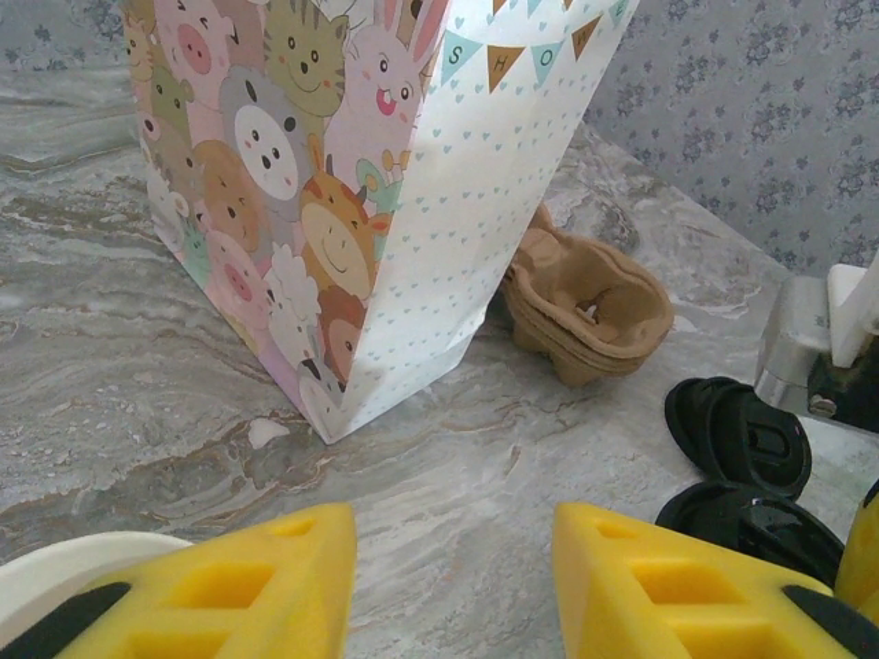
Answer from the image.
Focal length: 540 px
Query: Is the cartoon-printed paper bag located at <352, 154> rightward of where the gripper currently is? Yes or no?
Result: no
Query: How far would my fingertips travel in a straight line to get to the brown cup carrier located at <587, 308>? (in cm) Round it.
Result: 35 cm
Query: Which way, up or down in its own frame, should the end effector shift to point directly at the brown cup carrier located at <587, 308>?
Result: down
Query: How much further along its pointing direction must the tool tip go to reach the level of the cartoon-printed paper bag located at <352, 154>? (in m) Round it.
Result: 0.14 m
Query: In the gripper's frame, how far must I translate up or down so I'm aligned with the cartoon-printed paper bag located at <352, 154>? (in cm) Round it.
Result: 4 cm up
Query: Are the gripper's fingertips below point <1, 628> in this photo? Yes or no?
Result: no
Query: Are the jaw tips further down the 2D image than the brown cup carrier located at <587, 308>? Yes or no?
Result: yes
